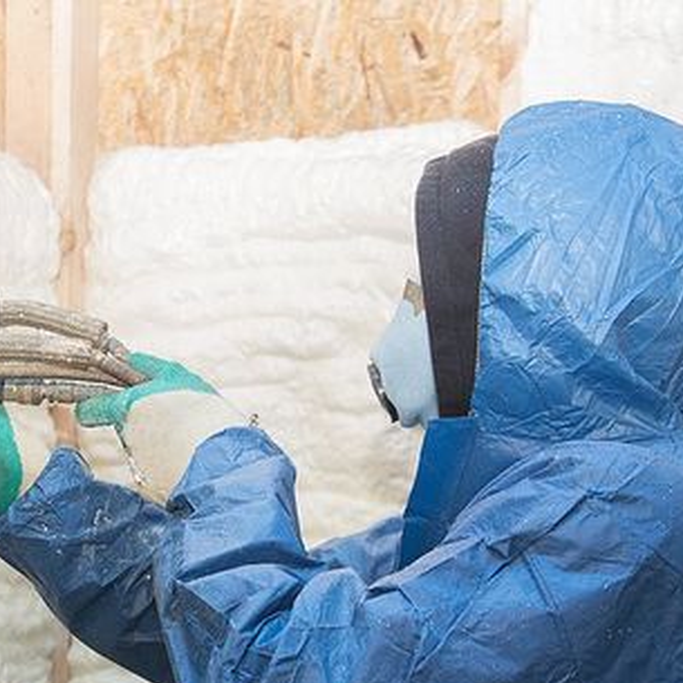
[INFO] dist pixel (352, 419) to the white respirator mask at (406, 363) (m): 0.67
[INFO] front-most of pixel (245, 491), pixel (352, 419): pixel (245, 491)
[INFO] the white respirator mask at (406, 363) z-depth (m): 1.69
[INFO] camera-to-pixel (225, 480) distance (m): 1.55
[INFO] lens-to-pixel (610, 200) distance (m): 1.56
